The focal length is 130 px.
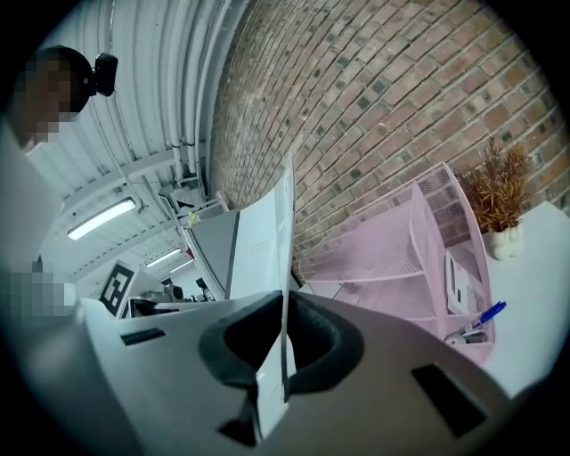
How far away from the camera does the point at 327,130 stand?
46.1cm

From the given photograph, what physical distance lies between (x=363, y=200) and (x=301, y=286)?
0.86 metres

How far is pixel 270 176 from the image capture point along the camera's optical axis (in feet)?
2.76

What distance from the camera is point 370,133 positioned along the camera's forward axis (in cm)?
35.7

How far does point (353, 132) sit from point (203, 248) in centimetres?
101.4

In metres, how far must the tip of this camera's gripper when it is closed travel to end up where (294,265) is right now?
1.01

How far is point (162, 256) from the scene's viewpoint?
10.055 feet

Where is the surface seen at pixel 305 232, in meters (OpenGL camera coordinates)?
(0.126, -0.032, -0.826)

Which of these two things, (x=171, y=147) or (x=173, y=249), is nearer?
(x=171, y=147)

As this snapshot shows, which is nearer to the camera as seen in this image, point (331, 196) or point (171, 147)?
point (331, 196)

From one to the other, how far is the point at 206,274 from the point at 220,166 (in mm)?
1190

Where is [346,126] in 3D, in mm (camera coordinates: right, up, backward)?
(226, 373, -402)

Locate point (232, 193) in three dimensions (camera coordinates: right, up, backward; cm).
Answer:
(-59.1, 37.3, -143.1)

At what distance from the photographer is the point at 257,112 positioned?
661 millimetres

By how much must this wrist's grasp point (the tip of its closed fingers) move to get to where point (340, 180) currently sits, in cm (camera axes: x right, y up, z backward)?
(24.1, 24.8, -41.6)

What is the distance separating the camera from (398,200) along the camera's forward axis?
386 mm

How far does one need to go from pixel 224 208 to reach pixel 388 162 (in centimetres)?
158.3

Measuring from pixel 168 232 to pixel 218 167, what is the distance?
264.8 centimetres

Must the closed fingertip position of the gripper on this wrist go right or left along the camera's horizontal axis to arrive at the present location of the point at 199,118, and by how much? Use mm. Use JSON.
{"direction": "left", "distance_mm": 799}

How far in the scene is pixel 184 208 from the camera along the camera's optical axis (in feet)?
5.96

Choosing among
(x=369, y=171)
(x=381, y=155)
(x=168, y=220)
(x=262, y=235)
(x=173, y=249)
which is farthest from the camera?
(x=173, y=249)

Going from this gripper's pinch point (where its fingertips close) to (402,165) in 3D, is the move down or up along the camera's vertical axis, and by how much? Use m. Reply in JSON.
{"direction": "up", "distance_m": 0.254}

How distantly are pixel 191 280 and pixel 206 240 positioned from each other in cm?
468.3

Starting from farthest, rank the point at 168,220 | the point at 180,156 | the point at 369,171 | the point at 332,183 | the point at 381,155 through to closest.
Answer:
the point at 168,220
the point at 180,156
the point at 332,183
the point at 369,171
the point at 381,155

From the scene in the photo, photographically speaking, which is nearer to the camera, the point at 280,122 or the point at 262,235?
the point at 262,235

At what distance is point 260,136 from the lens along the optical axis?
2.424ft

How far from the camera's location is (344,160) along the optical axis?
18.64 inches
